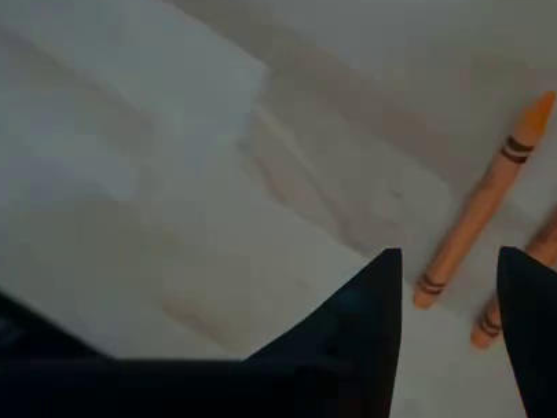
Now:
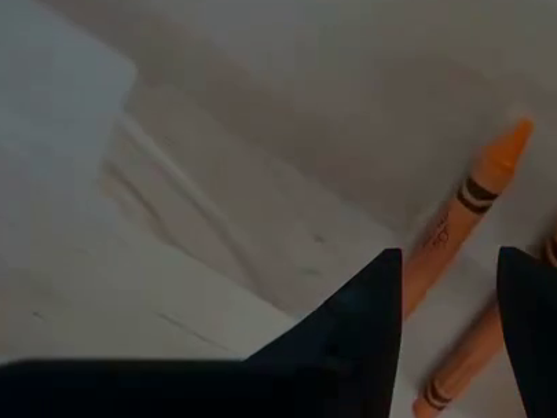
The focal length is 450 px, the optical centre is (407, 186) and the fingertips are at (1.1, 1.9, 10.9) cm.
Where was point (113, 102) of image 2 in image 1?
[248, 95]
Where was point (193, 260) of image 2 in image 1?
[295, 214]
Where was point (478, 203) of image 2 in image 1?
[518, 155]
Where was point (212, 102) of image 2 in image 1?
[321, 90]
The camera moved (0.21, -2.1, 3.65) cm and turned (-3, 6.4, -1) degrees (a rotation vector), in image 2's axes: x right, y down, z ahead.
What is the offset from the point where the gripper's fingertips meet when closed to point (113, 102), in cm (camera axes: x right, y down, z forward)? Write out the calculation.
In image 1: (248, 95)
Lens distortion: small
Without the rotation = (248, 95) rotated by (3, -6.4, 1) degrees = (188, 62)
Shift in x = 188 - 113 = 75 px
Pixels from centre = 188 - 407 = -219 px
Depth = (focal length * move right - pixels from centre * move ahead) / shift = (450 * 0.21 - (-219) * 3.65) / 75 = (94.5 - (-799.35)) / 75 = 893.85 / 75 = 11.9 cm
Right of the camera = (x - centre x) * depth / focal length = (113 - 407) * 11.9 / 450 = -7.8 cm
Down from the camera = (y - centre y) * depth / focal length = (102 - 186) * 11.9 / 450 = -2.2 cm
From the fingertips = (right, down, depth) - fingertips = (-7.8, -2.2, 11.9) - (1.1, 1.9, 10.9) = (-8.9, -4.1, 1.0) cm
Between the fingers? no
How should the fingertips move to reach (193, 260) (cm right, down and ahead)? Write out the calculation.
In image 1: (295, 214)
Lens distortion: small
Without the rotation = (295, 214) rotated by (3, -6.4, 1) degrees = (240, 188)
Shift in y = 188 - 260 = -72 px
Pixels from centre = 188 - 186 = 2 px
Depth = (focal length * move down - pixels from centre * move ahead) / shift = (450 * (-2.1) - 2 * 3.65) / (-72) = (-945 - 7.3) / (-72) = -952.3 / (-72) = 13.2 cm
Right of the camera = (x - centre x) * depth / focal length = (193 - 407) * 13.2 / 450 = -6.3 cm
Down from the camera = (y - centre y) * depth / focal length = (260 - 186) * 13.2 / 450 = 2.2 cm
From the fingertips = (right, down, depth) - fingertips = (-6.3, 2.2, 13.2) - (1.1, 1.9, 10.9) = (-7.4, 0.3, 2.3) cm
Between the fingers? no
